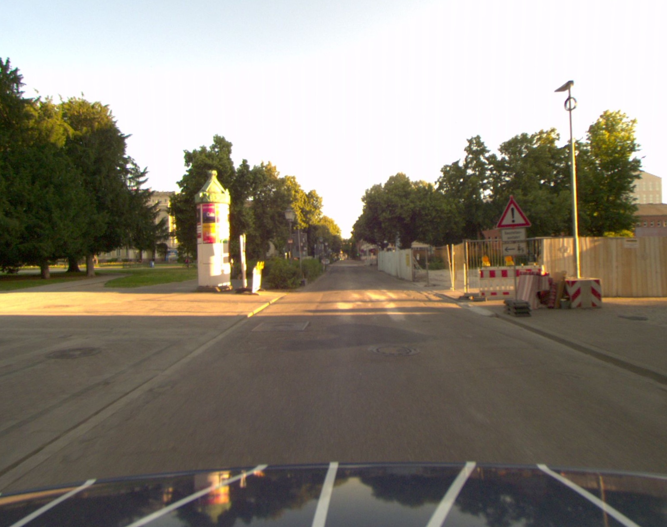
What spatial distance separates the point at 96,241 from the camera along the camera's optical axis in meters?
32.6

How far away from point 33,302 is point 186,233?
23.7 meters

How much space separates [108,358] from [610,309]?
39.6 feet

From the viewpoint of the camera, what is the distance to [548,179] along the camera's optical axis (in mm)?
55033

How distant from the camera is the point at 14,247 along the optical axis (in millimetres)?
23335

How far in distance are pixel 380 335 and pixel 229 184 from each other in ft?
107

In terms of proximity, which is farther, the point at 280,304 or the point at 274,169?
the point at 274,169

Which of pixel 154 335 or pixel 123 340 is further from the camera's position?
pixel 154 335

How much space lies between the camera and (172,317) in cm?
1096

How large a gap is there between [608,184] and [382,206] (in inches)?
1543

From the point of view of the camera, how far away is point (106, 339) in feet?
27.2

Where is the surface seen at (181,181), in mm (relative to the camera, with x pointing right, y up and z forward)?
(-19736, 10700, 52535)

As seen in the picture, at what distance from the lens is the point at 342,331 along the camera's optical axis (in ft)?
28.8

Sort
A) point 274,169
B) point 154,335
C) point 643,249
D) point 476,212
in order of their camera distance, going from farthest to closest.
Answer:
point 274,169 → point 476,212 → point 643,249 → point 154,335

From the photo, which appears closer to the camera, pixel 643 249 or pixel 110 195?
pixel 643 249

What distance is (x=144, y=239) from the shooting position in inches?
1327

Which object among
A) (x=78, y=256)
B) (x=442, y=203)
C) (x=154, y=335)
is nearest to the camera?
(x=154, y=335)

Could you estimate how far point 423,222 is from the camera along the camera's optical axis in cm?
4179

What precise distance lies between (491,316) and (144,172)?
31.9 metres

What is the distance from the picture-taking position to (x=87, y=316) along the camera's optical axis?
11299 mm

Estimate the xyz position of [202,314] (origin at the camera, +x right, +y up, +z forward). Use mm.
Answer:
(-3695, -1432, 11432)

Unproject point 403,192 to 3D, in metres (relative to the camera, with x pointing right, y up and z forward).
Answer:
(8.30, 8.41, 48.16)

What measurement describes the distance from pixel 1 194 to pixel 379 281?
22965 mm
